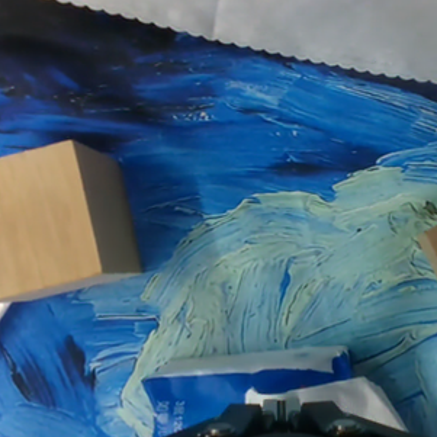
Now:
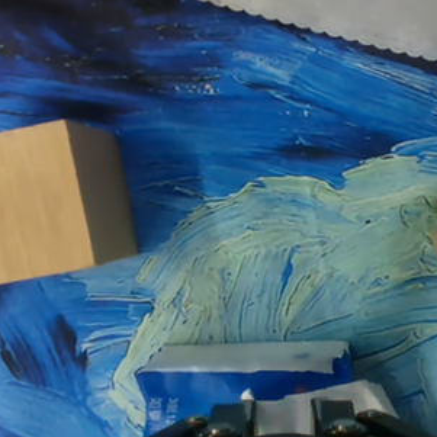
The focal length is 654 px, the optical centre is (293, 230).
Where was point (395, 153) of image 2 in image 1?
[380, 164]
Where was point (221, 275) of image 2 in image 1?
[222, 288]
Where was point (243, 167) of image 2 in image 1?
[239, 185]
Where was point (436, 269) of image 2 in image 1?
[426, 271]
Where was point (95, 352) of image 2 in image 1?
[103, 370]
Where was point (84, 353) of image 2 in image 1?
[93, 372]
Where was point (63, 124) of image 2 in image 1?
[70, 143]
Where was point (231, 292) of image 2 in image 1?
[232, 305]
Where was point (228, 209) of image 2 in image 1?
[226, 225]
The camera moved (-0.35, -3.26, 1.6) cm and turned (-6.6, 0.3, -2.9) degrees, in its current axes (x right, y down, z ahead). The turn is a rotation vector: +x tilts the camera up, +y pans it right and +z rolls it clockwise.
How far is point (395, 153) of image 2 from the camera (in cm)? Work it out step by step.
Match in image 1: (380, 164)
Lens distortion: small
With the camera's turn undone = (380, 164) rotated by (6.6, -0.3, 2.9) degrees = (383, 91)
Parallax in y = 91 - 153 = -62 px
Pixels from centre = 91 - 230 = -139 px
Depth = (focal length · move down - pixels from centre · move ahead) / parallax = (654 · (-3.26) - (-139) · 1.6) / (-62) = (-2132.04 - (-222.4)) / (-62) = -1909.64 / (-62) = 30.8 cm
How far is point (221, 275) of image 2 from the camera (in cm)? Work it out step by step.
Match in image 1: (222, 288)
Lens distortion: small
With the camera's turn undone = (222, 288) rotated by (6.6, -0.3, 2.9) degrees = (218, 209)
Parallax in y = 209 - 275 = -66 px
Pixels from centre = 209 - 230 = -21 px
Depth = (focal length · move down - pixels from centre · move ahead) / parallax = (654 · (-3.26) - (-21) · 1.6) / (-66) = (-2132.04 - (-33.6)) / (-66) = -2098.44 / (-66) = 31.8 cm
